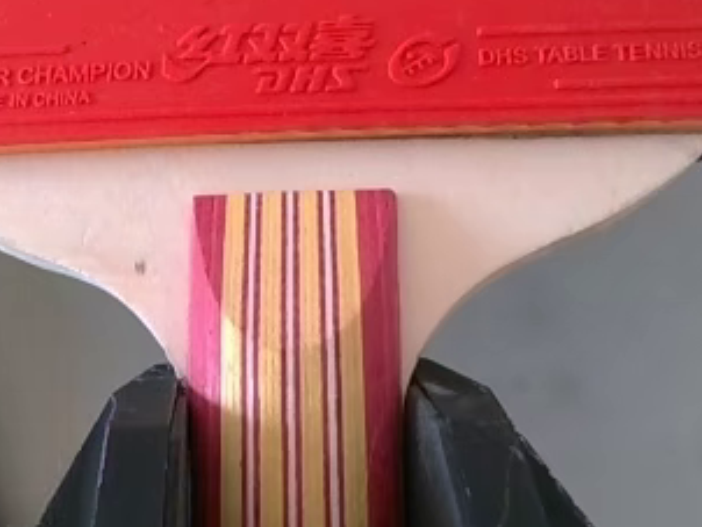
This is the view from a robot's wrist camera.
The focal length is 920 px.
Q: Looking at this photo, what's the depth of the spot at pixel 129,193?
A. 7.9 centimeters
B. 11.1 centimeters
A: B
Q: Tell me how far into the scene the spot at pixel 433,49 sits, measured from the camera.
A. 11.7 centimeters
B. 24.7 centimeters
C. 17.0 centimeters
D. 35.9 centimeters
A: A
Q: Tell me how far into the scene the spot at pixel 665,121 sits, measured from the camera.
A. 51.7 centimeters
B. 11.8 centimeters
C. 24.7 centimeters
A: B
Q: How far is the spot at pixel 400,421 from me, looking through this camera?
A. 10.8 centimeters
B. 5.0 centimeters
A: A
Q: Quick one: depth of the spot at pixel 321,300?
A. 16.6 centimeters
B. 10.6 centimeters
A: B
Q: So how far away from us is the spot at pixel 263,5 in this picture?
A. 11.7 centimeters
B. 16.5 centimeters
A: A
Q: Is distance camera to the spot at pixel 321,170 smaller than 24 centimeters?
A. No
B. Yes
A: B
